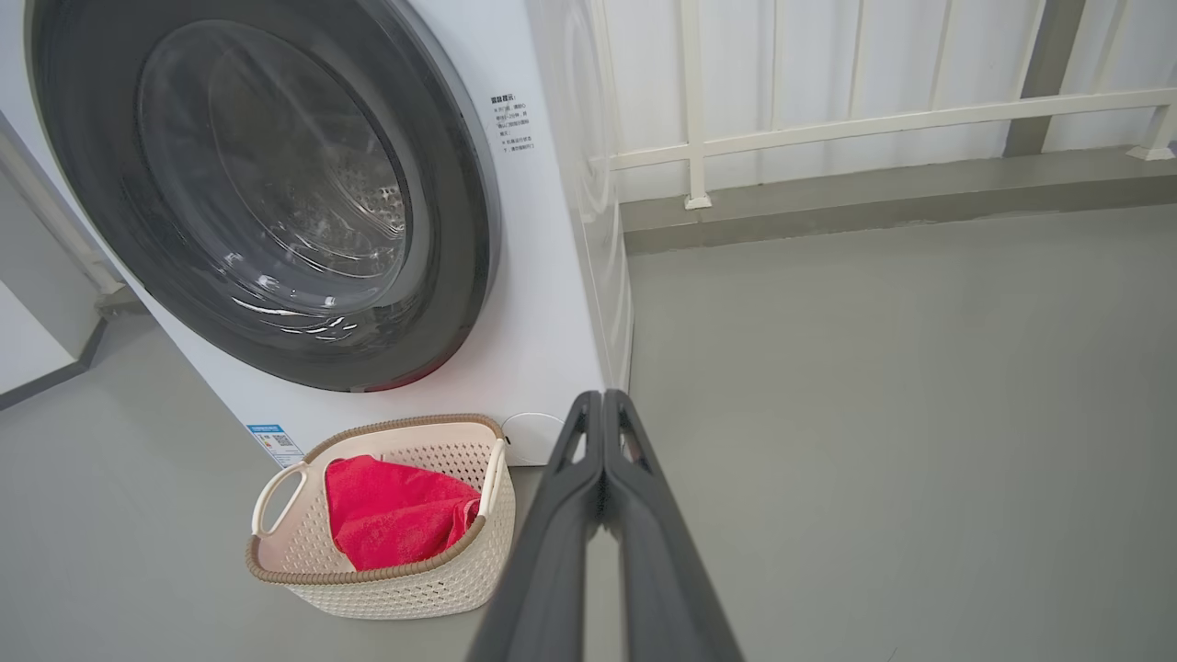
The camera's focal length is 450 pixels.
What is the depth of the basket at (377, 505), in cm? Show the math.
Actual size ≈ 25.5 cm
Edge pixels: (369, 425), (389, 619)
Size in pixels = √((389 - 369)² + (619 - 425)²) = 195 px
Distance = focal length · actual size / size in pixels = 450 · 25.5 / 195 = 58.8 cm
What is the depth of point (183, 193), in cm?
49.9
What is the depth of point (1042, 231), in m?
0.995
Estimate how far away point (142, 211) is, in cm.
49.0
